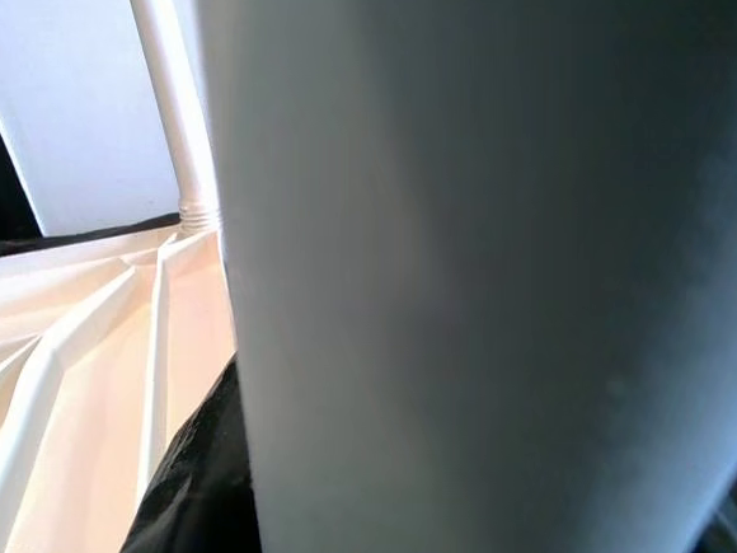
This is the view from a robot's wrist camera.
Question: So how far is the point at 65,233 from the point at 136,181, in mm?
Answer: Looks like 92 millimetres.

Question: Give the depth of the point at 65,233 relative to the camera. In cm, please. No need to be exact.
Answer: 51 centimetres from the camera.

